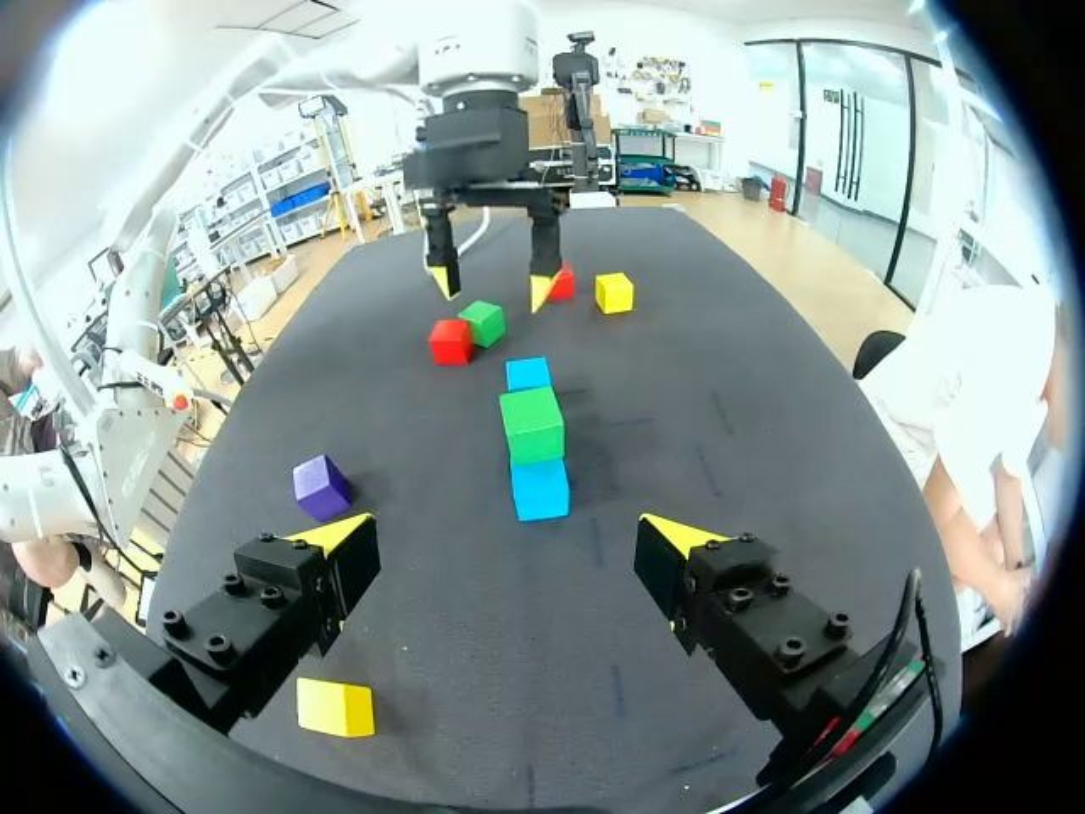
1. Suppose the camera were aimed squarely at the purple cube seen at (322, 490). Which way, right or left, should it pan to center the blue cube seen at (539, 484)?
Right.
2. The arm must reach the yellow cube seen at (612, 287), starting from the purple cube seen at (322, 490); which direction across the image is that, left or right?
Right.
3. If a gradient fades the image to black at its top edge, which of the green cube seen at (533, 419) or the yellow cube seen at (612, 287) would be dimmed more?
The yellow cube.
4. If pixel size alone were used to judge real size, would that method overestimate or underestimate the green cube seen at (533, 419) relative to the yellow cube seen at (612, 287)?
Overestimate.
